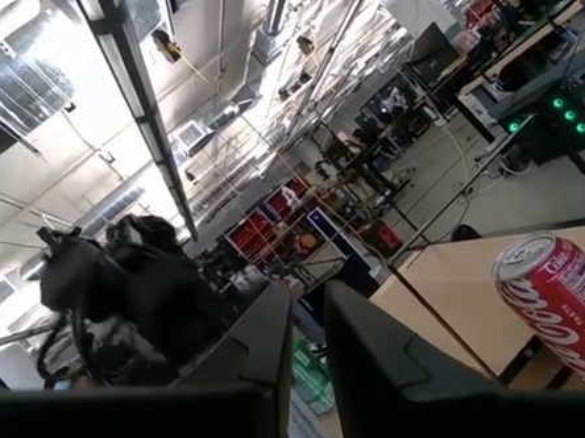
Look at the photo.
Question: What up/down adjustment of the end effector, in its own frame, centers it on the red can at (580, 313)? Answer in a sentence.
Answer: Move the gripper 0.106 m down.

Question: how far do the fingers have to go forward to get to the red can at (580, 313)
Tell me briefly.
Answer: About 0.160 m, forward only.

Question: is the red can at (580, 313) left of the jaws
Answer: Nope.

